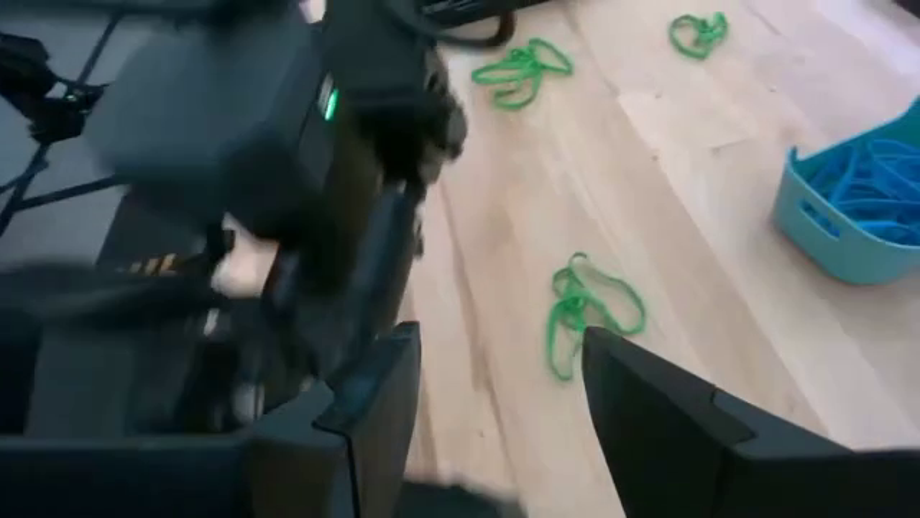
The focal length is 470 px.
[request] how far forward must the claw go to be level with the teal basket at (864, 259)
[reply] around 6.9 inches
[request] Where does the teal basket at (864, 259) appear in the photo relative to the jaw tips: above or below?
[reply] above
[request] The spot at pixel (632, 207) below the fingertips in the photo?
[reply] no
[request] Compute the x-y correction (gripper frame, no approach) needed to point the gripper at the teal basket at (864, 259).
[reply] right: 9.5 inches; down: 1.8 inches
